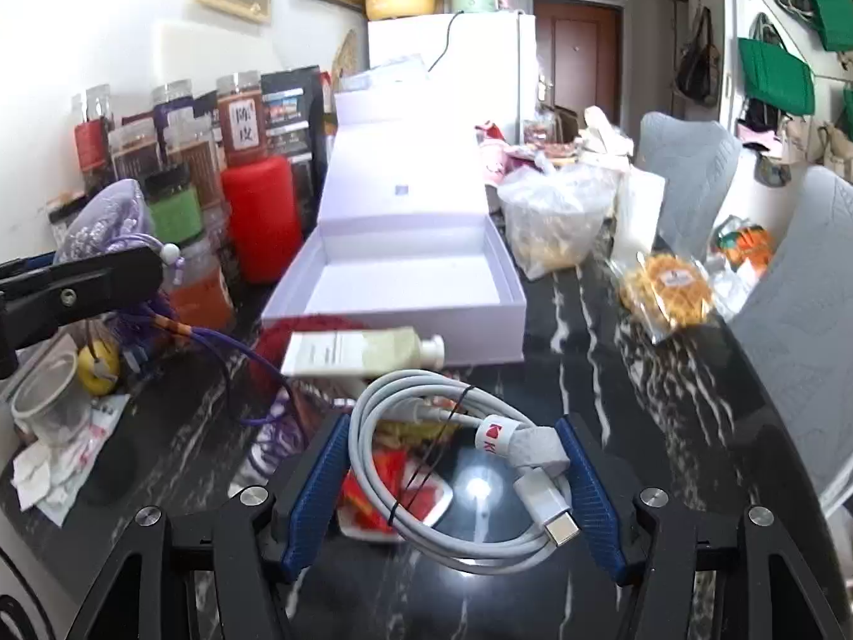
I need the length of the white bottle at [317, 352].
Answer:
End to end, the white bottle at [317, 352] spans about 103 millimeters.
